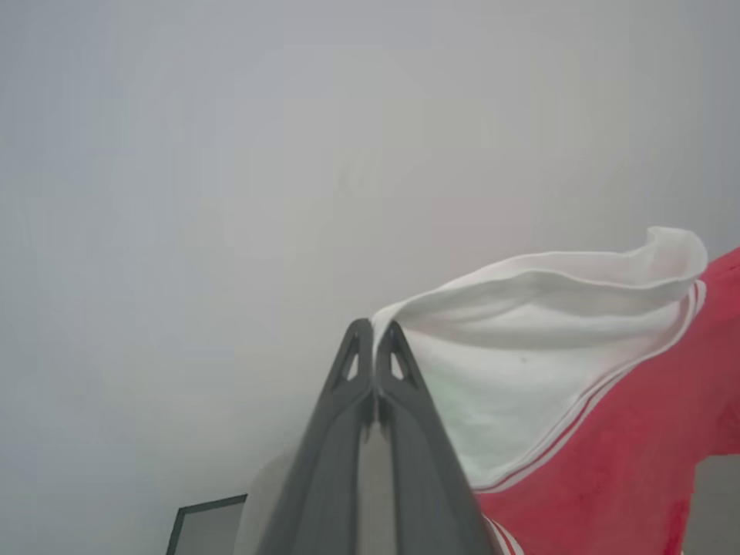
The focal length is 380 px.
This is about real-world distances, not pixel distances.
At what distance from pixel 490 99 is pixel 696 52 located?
21.8 centimetres

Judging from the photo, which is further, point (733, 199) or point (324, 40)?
point (733, 199)

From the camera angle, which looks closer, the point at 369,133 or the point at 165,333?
the point at 369,133

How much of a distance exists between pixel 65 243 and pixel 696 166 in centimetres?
74.5

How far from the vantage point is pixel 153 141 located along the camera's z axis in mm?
378

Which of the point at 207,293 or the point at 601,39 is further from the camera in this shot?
the point at 207,293

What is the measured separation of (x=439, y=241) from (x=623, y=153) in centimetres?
22.7

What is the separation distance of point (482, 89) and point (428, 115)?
0.193ft

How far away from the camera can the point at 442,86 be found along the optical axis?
36.5 cm

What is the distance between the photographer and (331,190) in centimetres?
41.4

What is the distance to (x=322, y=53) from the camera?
347 millimetres

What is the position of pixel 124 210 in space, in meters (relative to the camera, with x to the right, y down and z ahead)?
(-0.271, -0.074, 0.419)

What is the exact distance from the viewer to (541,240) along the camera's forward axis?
46.5cm

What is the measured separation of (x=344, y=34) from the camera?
0.34 metres

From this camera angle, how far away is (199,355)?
1.747ft

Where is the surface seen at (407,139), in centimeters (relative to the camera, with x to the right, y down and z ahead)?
(3.9, -14.4, 39.0)

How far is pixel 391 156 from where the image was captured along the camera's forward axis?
398mm

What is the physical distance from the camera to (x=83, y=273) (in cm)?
46.0

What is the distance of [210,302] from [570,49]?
1.614ft

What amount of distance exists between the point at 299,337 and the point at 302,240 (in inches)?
5.97

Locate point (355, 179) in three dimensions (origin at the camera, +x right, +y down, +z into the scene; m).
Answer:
(-0.016, -0.107, 0.409)
